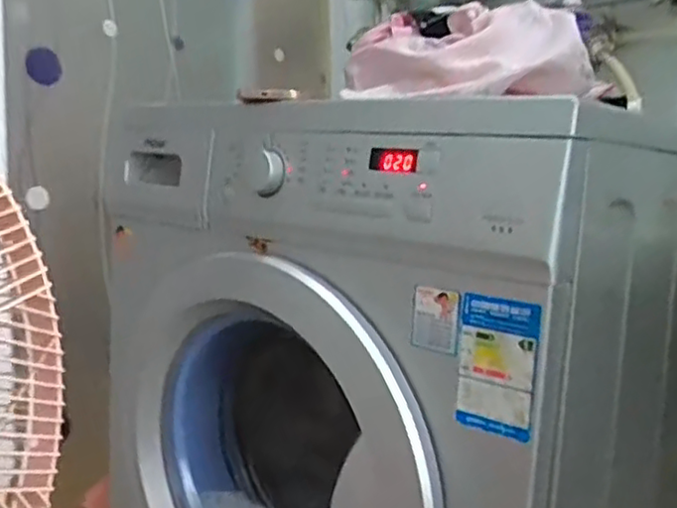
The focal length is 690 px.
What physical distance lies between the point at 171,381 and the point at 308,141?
0.346 metres

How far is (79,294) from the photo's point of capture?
3.513ft

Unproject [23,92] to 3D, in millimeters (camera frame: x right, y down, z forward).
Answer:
(-463, -237, 1005)

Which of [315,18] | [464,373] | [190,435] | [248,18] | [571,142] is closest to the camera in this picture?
[571,142]

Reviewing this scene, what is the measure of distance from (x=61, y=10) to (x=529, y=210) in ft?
2.818

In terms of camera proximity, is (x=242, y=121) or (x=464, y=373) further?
(x=242, y=121)

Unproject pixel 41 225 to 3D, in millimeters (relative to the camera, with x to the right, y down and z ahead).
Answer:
(-451, -43, 1039)

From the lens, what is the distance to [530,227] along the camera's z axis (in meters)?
0.500

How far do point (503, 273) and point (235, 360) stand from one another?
45.7 centimetres

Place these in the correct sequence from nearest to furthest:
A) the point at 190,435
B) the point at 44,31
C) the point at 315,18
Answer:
1. the point at 190,435
2. the point at 44,31
3. the point at 315,18

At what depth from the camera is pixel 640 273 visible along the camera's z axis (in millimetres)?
727

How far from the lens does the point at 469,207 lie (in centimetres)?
53.0

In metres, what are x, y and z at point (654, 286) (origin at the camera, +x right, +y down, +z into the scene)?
(0.338, 0.034, 0.733)

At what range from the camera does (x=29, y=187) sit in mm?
1016

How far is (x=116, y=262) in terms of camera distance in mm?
866

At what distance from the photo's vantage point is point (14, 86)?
996mm

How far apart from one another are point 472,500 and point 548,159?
325mm

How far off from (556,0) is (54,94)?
73.3cm

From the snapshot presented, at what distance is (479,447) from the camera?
606 mm

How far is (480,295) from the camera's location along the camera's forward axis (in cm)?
53.4

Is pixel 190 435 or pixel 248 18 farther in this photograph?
pixel 248 18

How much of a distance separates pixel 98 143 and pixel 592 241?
767mm

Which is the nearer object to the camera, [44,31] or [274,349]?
[274,349]
